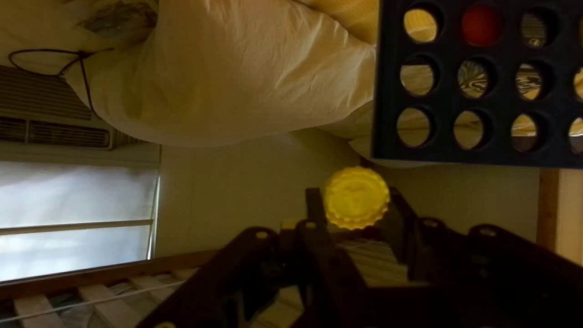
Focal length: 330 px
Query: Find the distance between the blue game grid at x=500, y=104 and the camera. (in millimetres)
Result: Estimated at 204 mm.
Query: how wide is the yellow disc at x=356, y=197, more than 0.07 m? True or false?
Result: false
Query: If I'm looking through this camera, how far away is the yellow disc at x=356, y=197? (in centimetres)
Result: About 15.3 cm.
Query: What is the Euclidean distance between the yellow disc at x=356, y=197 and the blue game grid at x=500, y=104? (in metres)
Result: Close to 0.121 m.
